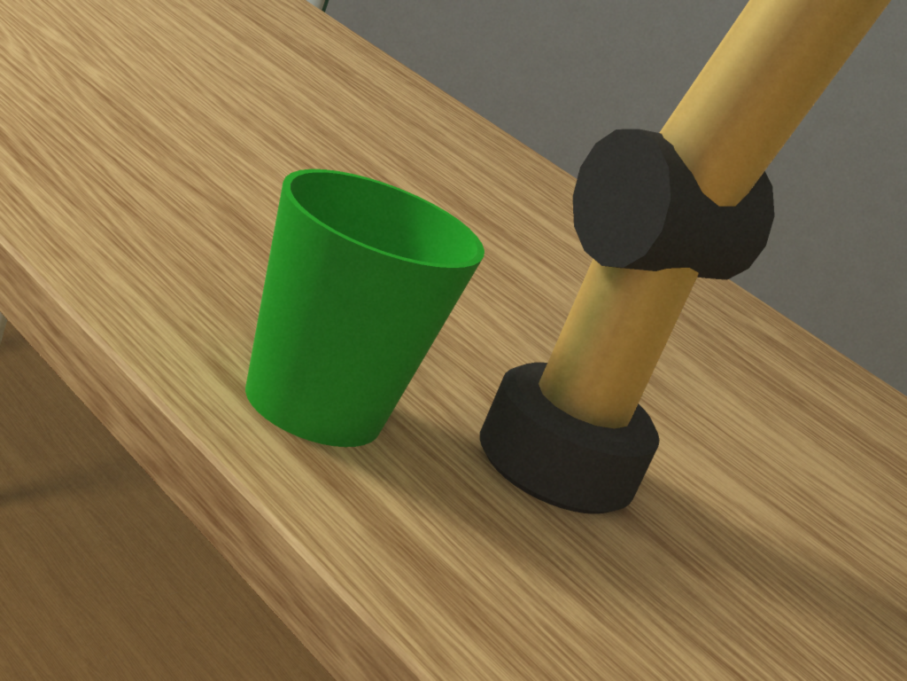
Find the depth of the cup near (352,302). (in millimeters) Roughly is fine. Leave out the unit.
556
what is distance of point (647,56) to the camera
(in millimeters) Roughly is fine. Leave out the unit.
3670
Estimate how far point (647,56) lies from the cup near (352,302) in the physical scene. (in millimeters) Roughly is fine. Leave out the unit.
3227
